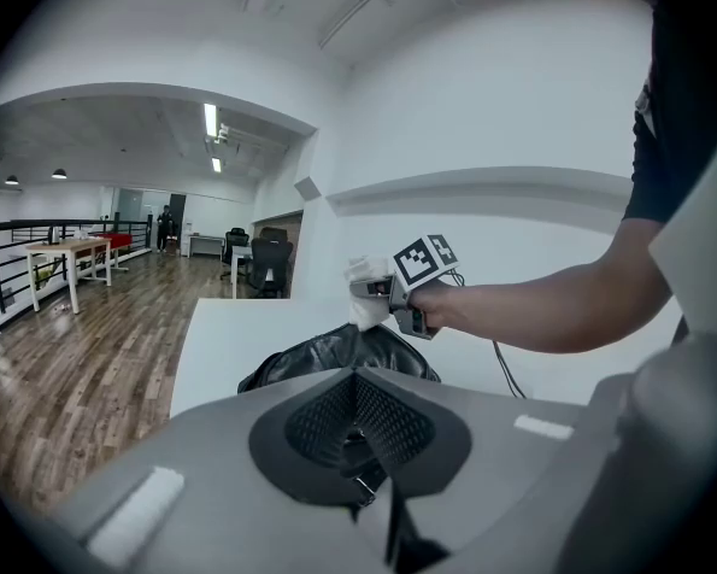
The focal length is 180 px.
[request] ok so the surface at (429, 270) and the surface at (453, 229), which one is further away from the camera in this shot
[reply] surface at (453, 229)
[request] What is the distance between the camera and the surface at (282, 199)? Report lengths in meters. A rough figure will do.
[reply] 2.76
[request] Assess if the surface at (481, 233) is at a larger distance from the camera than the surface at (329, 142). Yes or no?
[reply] no
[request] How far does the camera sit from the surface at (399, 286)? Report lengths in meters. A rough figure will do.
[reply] 0.27
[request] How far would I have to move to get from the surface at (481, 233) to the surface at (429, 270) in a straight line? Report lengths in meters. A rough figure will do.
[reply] 0.70
